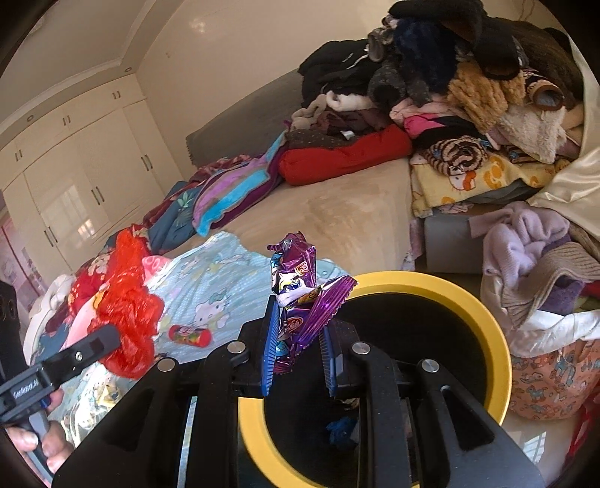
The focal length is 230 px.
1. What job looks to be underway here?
Throwing trash into a bin
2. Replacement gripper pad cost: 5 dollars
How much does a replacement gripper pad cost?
A replacement gripper pad costs 5 dollars.
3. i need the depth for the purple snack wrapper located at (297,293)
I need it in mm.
~113 mm.
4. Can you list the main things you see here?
I can see a gripper holding a purple wrapper, a black bin with a yellow rim, a red plastic bag, piles of clothes and blankets, and white cabinets.
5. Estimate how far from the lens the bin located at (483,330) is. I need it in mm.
~160 mm.
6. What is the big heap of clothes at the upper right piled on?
The clothes are piled on a bed or sofa with a beige surface.
